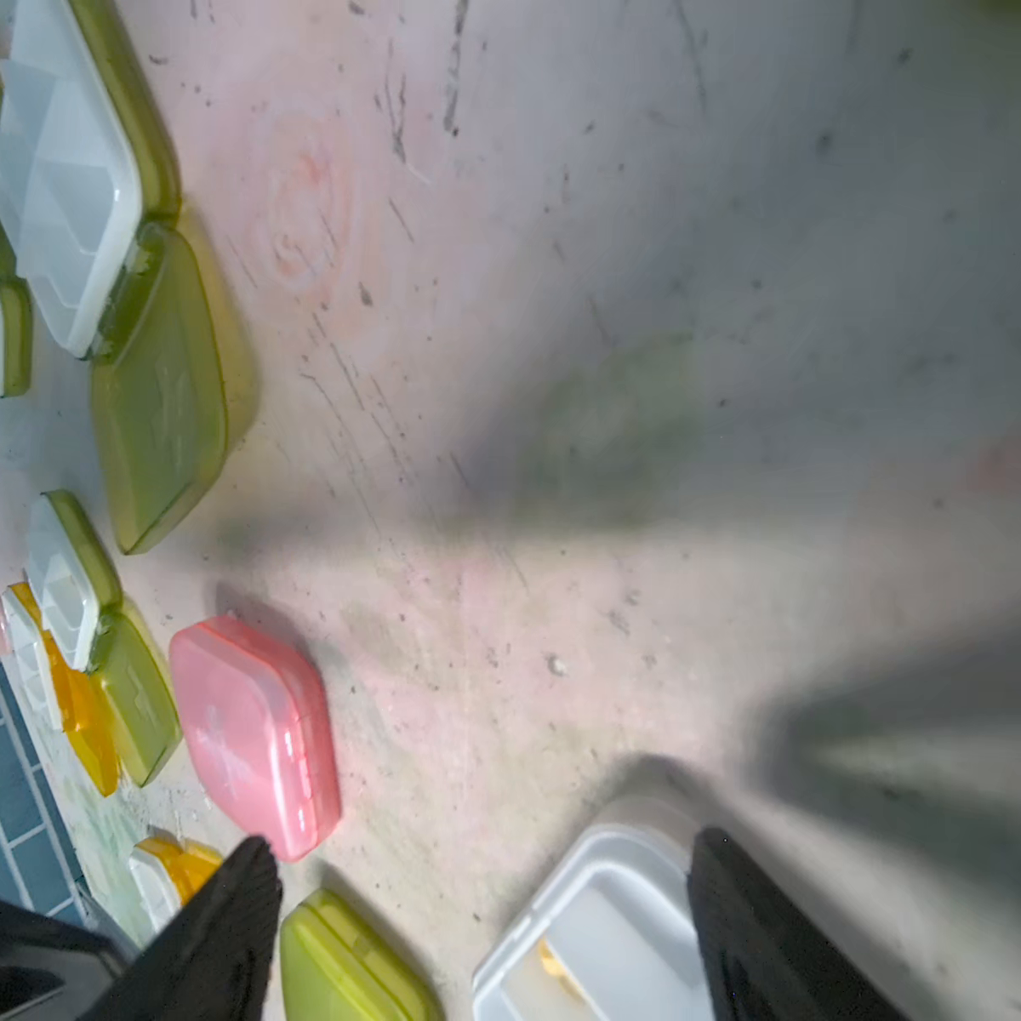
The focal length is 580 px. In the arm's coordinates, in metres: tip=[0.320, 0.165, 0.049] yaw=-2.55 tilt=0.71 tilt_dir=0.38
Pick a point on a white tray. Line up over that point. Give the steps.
White tray: pixel (599, 921)
Going straight down, the gripper lands at: (590, 730)
Offset right in the picture ≈ 0.010 m
Offset up in the picture ≈ -0.033 m
Picture right, in the arm's axes = (cos(yaw), sin(yaw)) = (cos(-2.55), sin(-2.55)) = (-0.830, -0.558)
Picture up, in the arm's axes = (-sin(yaw), cos(yaw)) = (0.558, -0.830)
Move = offset right * picture right + offset up * picture up = 0.010 * (-0.830, -0.558) + (-0.033) * (0.558, -0.830) = (-0.027, 0.022) m
Goal = tip + move = (0.320, 0.165) + (-0.027, 0.022) = (0.293, 0.187) m
Distance to move = sqrt((-0.027)^2 + 0.022^2) = 0.035 m
Lined up before the move (within 0.02 m)? 0.035 >= 0.02, so no
